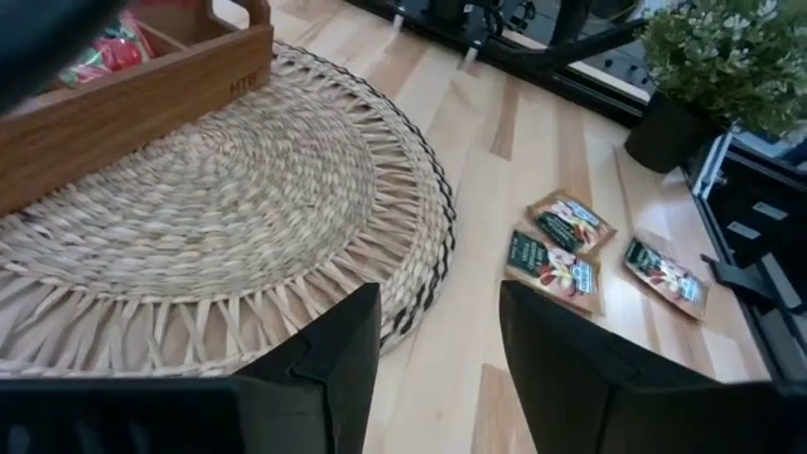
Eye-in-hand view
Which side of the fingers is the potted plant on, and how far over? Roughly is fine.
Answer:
That's 28 centimeters to the right.
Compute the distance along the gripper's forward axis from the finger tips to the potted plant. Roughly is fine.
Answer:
The potted plant is 31 centimeters ahead.
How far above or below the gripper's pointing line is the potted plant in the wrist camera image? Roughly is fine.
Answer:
Moving 9 centimeters up aligns it.
